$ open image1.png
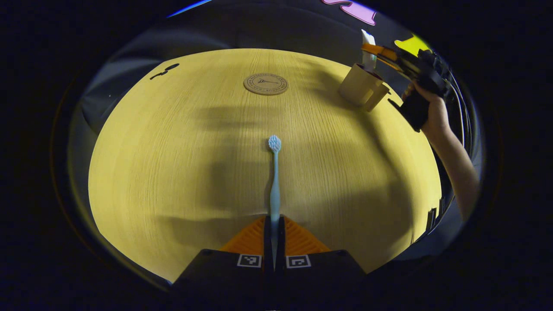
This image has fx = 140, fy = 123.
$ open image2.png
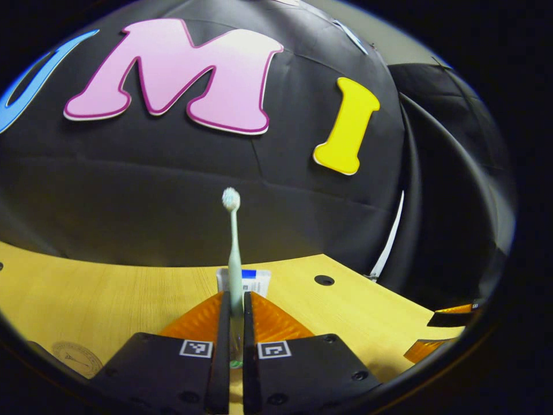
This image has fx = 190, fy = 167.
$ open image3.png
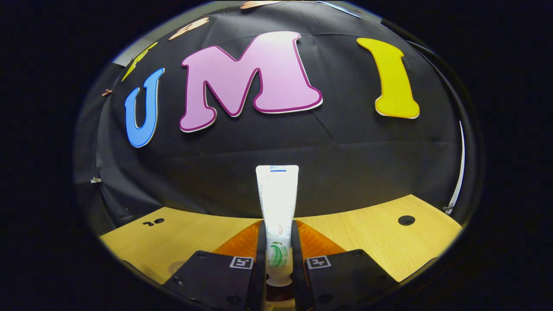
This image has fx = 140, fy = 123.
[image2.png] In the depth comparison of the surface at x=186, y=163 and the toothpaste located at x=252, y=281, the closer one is the toothpaste located at x=252, y=281.
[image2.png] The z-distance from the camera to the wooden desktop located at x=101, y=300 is fifteen centimetres.
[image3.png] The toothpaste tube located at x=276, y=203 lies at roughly twelve centimetres from the camera.
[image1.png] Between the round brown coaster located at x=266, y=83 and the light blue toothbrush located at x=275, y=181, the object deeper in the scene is the round brown coaster.
